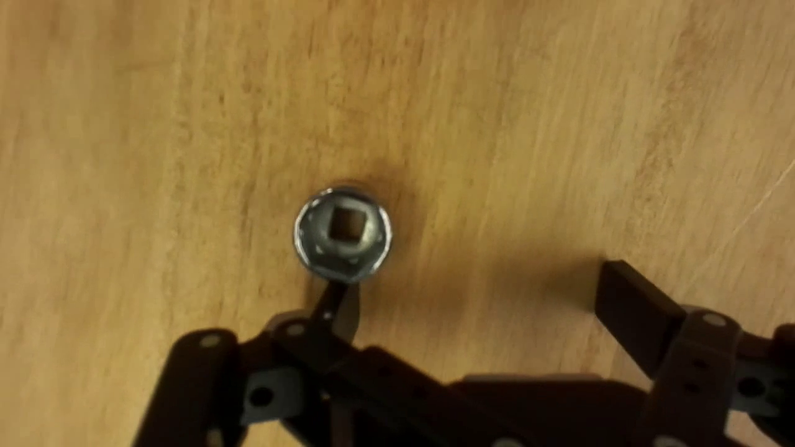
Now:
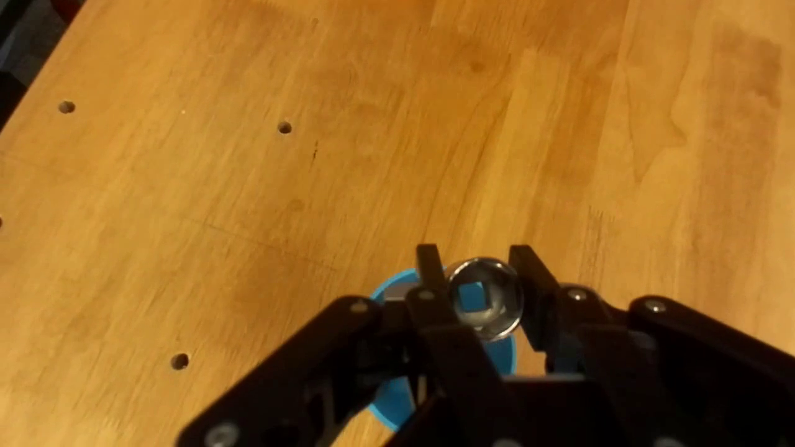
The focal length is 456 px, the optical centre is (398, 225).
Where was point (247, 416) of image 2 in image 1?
on the gripper
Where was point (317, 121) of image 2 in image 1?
out of view
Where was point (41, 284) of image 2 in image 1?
out of view
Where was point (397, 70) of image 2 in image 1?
out of view
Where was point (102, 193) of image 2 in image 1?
out of view
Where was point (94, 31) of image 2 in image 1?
out of view
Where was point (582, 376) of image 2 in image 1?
on the gripper
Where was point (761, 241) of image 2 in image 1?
out of view
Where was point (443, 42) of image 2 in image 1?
out of view
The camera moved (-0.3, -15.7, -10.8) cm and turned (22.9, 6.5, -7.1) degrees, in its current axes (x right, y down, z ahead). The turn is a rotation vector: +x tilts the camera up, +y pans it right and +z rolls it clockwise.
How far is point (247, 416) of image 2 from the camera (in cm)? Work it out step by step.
Same point in image 1: it moves with the camera, so can't triangulate
Depth by eye ≈ 8.3 cm
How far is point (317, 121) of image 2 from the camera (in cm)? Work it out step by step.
Same point in image 1: out of view, so can't triangulate
Depth by eye ≈ 30.4 cm
